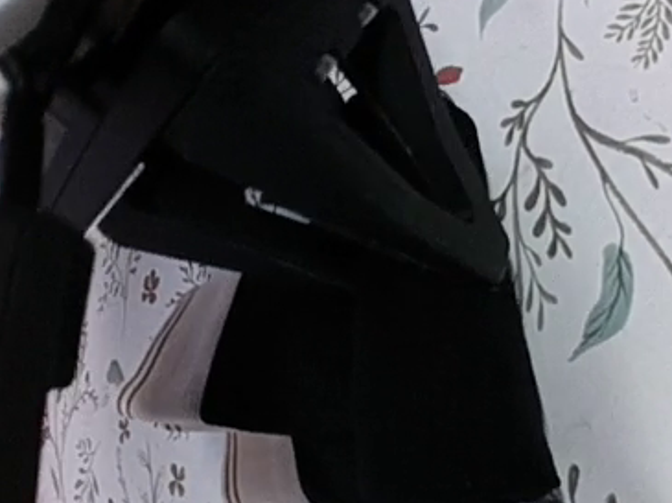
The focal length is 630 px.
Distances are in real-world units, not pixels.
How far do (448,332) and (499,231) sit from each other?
2.7cm

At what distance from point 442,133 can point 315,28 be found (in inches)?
1.70

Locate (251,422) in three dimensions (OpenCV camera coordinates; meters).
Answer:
(-0.026, 0.051, 0.184)

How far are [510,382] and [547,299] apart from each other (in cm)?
2.4

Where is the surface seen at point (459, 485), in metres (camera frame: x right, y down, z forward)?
(0.026, 0.051, 0.129)

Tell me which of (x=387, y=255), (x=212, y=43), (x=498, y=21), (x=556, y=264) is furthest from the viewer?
(x=498, y=21)

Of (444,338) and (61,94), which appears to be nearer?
(61,94)

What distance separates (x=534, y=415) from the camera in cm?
13.4

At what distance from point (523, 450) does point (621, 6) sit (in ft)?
0.389

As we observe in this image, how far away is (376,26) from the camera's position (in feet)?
0.416

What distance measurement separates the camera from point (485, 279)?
136 mm

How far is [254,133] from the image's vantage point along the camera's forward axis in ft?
0.308

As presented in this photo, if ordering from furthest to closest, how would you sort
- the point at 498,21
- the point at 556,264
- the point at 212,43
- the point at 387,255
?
the point at 498,21, the point at 556,264, the point at 387,255, the point at 212,43

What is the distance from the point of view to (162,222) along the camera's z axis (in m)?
0.117

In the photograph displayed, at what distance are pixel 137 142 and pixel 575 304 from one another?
10.2 cm

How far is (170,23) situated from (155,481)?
0.217m

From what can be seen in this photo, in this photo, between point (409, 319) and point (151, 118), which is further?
point (409, 319)

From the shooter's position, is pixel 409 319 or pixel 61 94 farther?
pixel 409 319

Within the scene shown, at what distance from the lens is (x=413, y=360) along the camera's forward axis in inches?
5.40

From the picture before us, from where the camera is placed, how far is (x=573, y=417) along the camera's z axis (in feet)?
0.435

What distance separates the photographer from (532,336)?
0.477 ft

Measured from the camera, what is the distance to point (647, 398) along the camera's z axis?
12.1 cm

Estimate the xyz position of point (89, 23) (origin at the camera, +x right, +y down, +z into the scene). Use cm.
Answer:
(-3.8, -3.4, 8.7)
